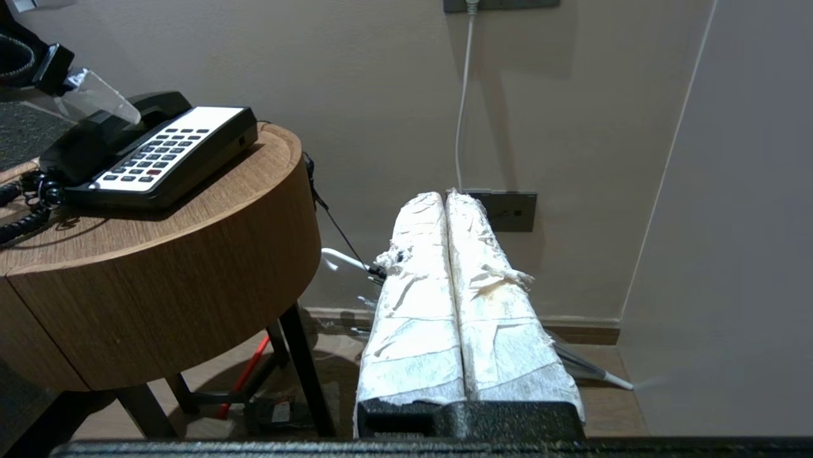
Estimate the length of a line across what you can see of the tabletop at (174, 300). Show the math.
Actual size ≈ 16.8 cm
Endpoints: (135, 217), (204, 361)
Size in pixels = √((204 − 135)² + (361 − 217)²) = 160 px
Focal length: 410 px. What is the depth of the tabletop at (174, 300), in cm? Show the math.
Depth = focal length × actual size ÷ size in pixels = 410 × 16.8 ÷ 160 = 43.0 cm
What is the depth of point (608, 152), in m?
0.722
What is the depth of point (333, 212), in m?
0.876
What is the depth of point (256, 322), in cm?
47.7
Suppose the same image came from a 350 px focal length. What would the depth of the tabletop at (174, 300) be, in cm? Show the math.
Depth = focal length × actual size ÷ size in pixels = 350 × 16.8 ÷ 160 = 36.8 cm
